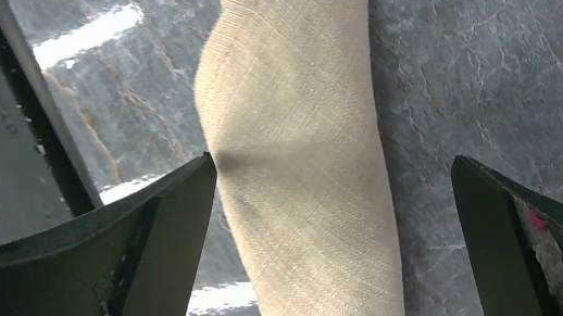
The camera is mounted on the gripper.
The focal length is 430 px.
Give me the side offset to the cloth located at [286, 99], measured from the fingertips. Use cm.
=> Left 1.5 centimeters.
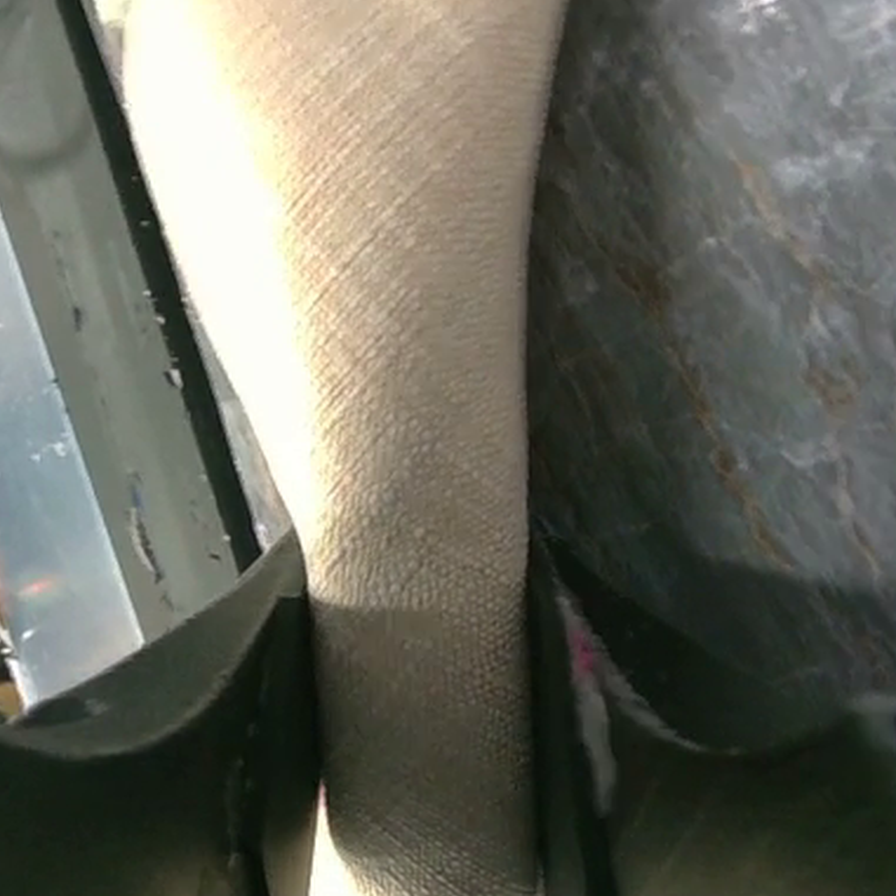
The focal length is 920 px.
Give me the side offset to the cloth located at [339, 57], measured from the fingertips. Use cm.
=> Left 0.8 centimeters.
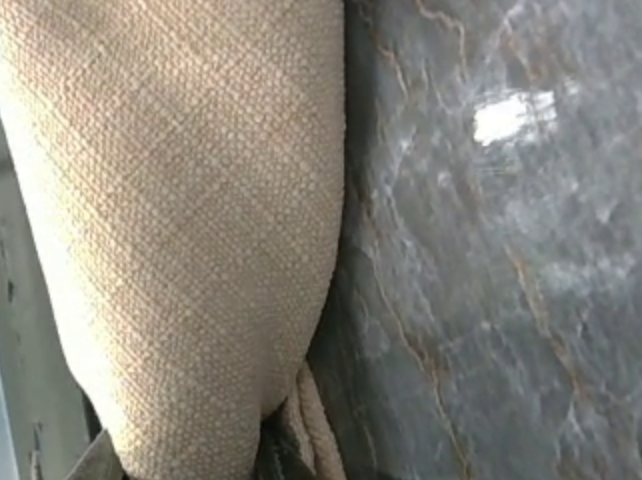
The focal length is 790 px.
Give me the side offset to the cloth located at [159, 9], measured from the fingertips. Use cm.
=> Left 0.4 centimeters.
